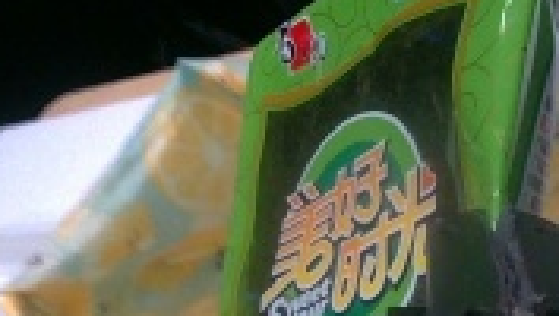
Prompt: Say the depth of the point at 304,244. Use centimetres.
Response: ~16.1 cm

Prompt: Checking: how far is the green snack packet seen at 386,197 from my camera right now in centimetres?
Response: ~13.1 cm

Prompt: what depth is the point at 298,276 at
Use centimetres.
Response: ~16.1 cm

